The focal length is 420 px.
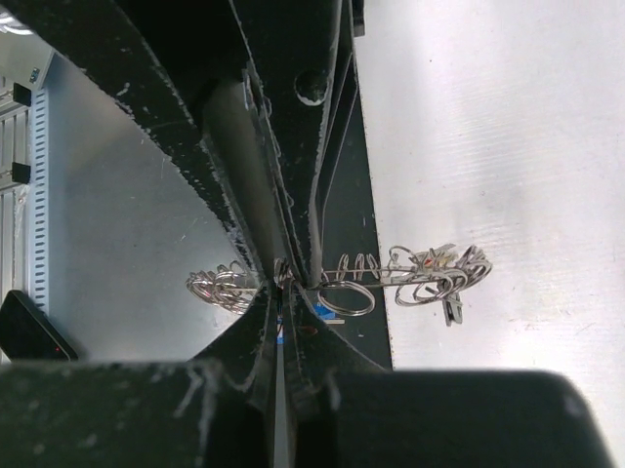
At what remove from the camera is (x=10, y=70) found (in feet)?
1.994

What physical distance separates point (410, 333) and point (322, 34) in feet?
1.060

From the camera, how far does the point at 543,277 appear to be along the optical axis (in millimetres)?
340

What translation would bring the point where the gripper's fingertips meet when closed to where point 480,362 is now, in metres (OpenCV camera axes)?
(0.147, 0.085, 0.201)

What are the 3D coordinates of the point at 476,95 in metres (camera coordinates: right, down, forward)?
(0.140, -0.120, 0.373)

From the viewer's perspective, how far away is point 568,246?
33.6 centimetres

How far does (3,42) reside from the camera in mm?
621

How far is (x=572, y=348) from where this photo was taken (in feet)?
1.078

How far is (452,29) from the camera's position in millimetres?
387

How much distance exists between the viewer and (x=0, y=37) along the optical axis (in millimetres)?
626

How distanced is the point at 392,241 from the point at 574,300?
146mm

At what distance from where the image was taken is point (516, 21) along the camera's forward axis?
36.8cm

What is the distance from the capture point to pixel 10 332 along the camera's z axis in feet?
1.826

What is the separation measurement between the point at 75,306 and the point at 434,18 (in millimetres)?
535

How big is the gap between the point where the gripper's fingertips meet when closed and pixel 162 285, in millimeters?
373

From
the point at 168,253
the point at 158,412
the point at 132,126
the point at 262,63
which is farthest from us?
the point at 132,126

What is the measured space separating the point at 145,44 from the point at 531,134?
346 millimetres

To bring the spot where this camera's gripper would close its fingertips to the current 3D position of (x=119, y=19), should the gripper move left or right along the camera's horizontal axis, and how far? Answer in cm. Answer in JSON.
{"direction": "left", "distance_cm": 2.6}

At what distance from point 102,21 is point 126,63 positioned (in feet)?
0.034

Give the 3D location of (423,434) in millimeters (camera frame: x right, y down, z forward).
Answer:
(8, 14, 30)

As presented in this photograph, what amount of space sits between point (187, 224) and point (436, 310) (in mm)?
281

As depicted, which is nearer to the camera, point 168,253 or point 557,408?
point 557,408

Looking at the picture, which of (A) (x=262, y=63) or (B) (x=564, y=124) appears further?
(B) (x=564, y=124)

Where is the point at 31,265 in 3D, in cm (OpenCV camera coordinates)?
(-40.3, 4.5, 57.4)

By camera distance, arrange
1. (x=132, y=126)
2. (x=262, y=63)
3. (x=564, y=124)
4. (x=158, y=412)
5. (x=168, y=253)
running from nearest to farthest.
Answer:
(x=158, y=412), (x=262, y=63), (x=564, y=124), (x=168, y=253), (x=132, y=126)

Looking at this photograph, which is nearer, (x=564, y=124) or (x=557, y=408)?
(x=557, y=408)

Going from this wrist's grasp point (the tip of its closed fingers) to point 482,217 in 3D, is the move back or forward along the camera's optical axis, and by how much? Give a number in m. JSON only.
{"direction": "forward", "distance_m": 0.212}
